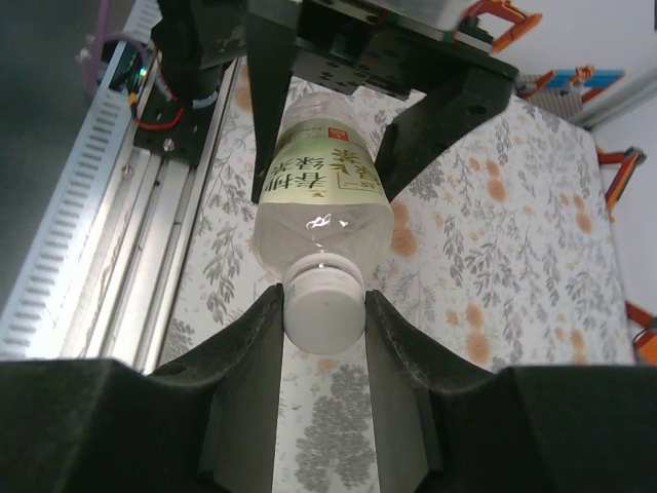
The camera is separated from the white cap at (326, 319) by 0.14 m.
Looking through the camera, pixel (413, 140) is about 0.20 m away.
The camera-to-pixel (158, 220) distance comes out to 0.42 m.
